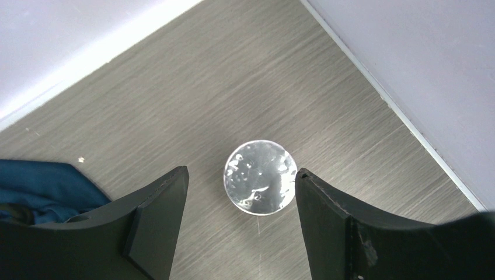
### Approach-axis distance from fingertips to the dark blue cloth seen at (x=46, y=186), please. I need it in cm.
8.1

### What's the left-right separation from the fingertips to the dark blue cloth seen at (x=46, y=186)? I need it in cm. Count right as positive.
-25.0

